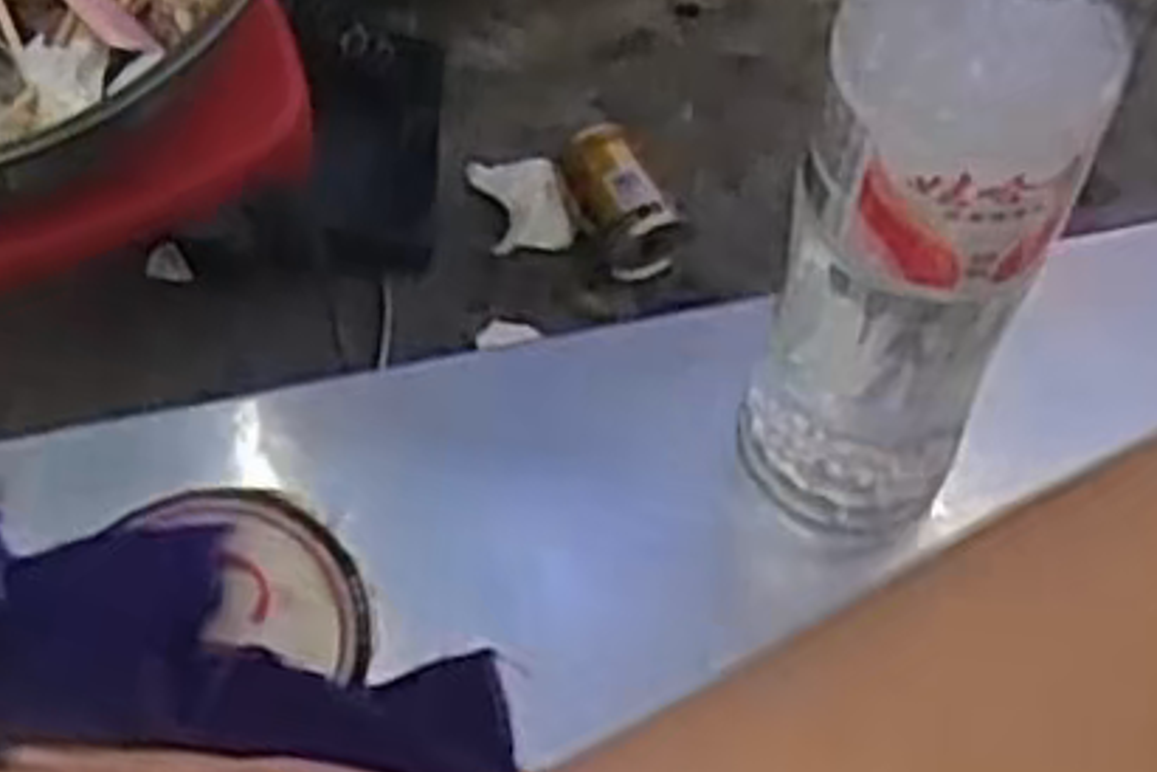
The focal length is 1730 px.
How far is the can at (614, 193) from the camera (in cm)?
114.4
